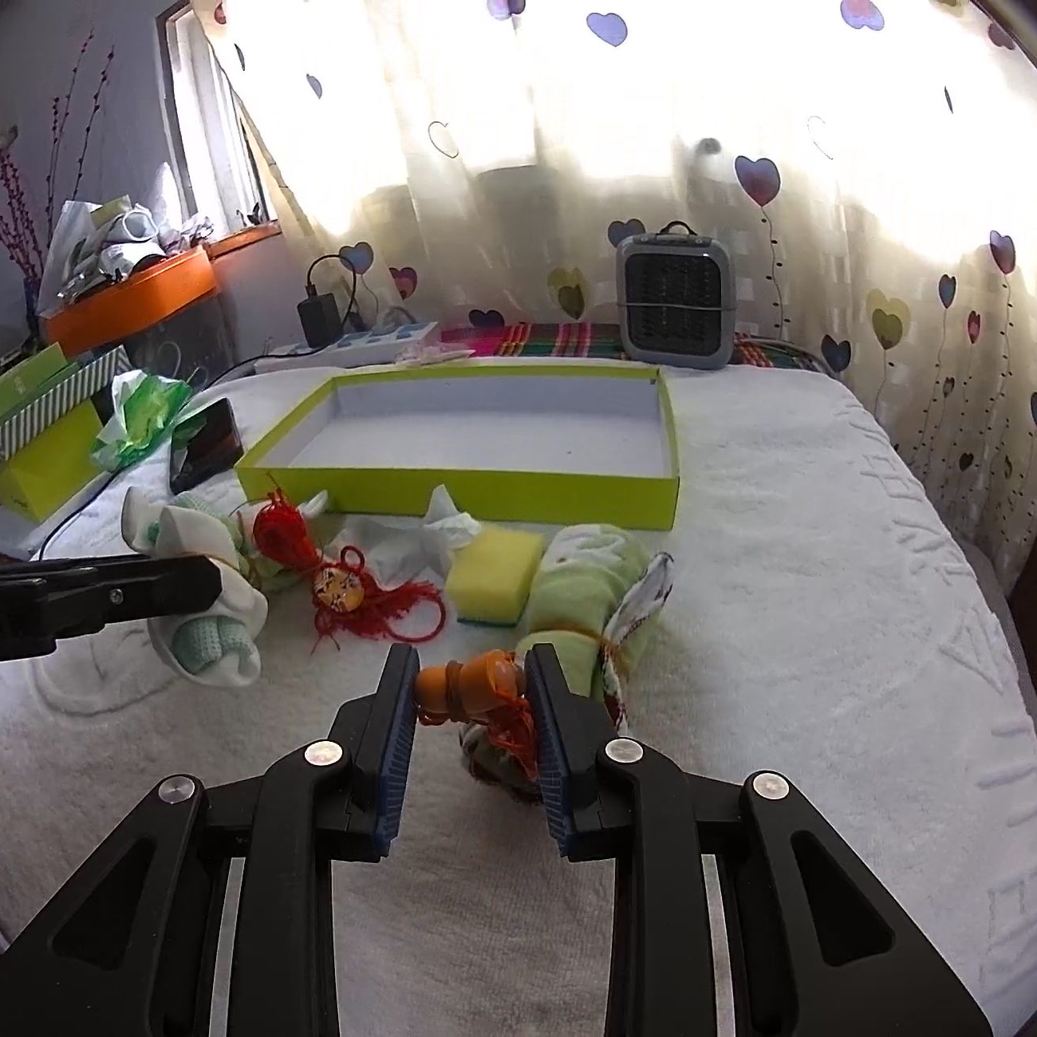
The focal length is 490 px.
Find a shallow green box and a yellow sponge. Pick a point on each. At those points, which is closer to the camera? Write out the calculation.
Shallow green box: at (525, 440), depth ~ 33.1 cm
Yellow sponge: at (490, 581), depth ~ 20.2 cm
Compare the depths: 20.2 < 33.1
Answer: yellow sponge
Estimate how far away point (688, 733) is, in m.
0.161
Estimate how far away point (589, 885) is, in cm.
12.5
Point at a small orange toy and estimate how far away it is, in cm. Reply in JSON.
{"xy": [485, 689], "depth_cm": 10.4}
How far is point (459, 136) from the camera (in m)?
0.436
